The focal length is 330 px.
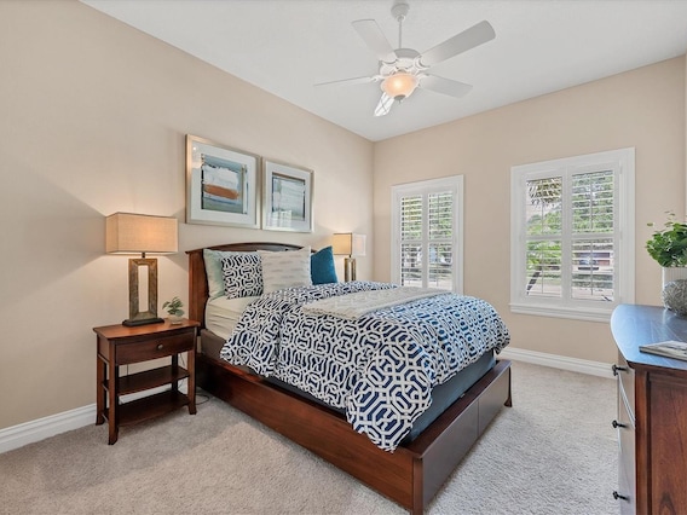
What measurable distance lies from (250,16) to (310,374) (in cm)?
256

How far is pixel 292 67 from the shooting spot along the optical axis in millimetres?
3103

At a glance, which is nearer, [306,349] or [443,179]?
[306,349]

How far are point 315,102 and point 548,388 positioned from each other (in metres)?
3.73

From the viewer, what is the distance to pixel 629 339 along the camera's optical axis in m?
1.21

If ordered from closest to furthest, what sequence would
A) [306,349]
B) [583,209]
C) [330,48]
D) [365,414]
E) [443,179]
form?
[365,414], [306,349], [330,48], [583,209], [443,179]

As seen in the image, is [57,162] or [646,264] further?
[646,264]

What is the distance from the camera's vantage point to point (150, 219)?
224cm

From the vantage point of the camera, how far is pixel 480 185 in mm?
4130

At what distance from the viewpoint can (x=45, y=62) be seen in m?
2.10

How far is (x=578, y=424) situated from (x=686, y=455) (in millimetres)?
1808

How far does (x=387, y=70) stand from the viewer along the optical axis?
240cm

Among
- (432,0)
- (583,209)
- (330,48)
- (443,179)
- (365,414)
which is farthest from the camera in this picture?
(443,179)

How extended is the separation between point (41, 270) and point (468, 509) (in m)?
2.82

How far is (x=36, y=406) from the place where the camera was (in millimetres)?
2052

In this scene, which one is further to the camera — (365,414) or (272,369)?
(272,369)

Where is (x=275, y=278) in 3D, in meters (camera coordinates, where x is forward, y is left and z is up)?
(2.89, 0.61, -0.19)

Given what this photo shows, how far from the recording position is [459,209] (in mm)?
4308

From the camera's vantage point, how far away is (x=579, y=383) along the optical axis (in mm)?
3162

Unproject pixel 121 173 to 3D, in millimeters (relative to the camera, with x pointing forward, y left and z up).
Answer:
(2456, 1694, 640)

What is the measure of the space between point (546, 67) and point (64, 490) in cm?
465

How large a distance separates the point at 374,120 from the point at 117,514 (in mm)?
4370

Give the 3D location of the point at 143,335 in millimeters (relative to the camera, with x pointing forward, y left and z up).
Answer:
(2098, 1301, -506)
